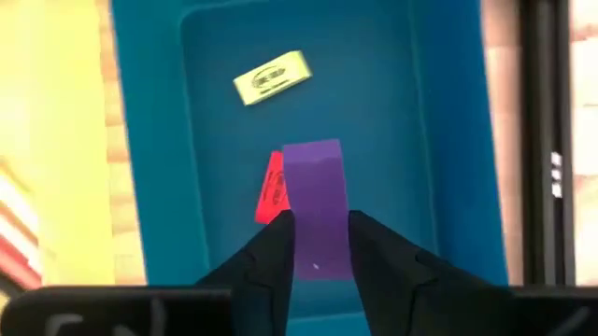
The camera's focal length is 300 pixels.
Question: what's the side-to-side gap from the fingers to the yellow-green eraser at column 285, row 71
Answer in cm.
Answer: Should be 1.9 centimetres left.

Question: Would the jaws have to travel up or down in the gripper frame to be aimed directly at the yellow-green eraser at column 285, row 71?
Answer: Shift up.

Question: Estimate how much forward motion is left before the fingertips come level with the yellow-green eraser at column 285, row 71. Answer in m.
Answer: Roughly 0.127 metres ahead of the tips.

